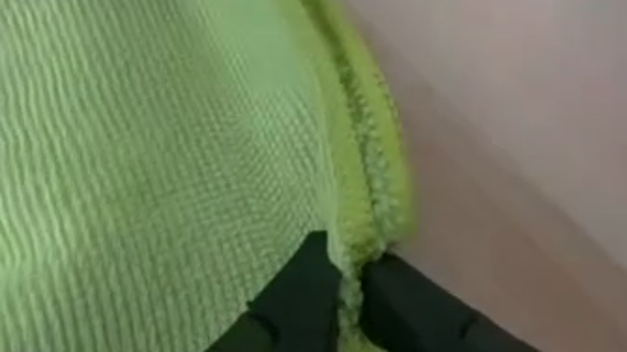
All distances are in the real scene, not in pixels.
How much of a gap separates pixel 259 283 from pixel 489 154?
0.169ft

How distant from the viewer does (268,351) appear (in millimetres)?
65

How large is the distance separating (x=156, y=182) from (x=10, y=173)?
0.100 feet

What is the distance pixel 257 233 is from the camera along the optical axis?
0.381 ft

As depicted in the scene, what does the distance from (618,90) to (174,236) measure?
9.4 cm

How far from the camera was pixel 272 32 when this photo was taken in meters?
0.13

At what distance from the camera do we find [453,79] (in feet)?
0.42

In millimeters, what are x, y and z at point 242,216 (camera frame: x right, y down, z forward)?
(-14, 8, 118)

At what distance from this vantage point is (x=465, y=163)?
4.74 inches

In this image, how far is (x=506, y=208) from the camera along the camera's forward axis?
0.12m

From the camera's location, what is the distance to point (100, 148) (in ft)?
0.40

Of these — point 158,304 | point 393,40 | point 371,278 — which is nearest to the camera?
point 371,278

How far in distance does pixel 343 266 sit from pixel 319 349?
0.03 metres

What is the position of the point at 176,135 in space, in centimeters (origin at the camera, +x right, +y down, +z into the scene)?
(-2.8, -0.8, 12.4)

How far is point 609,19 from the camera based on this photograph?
0.13m

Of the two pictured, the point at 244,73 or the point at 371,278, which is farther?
the point at 244,73

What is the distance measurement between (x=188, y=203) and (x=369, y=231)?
1.45 inches

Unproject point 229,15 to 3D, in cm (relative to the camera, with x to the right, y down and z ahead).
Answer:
(-1.9, -3.5, 13.1)

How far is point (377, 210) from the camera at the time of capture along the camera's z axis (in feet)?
0.36

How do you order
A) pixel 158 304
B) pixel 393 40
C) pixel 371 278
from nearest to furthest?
1. pixel 371 278
2. pixel 158 304
3. pixel 393 40

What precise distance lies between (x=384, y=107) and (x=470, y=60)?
0.082ft

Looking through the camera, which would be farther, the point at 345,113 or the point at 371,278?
the point at 345,113

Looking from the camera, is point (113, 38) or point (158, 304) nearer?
point (158, 304)
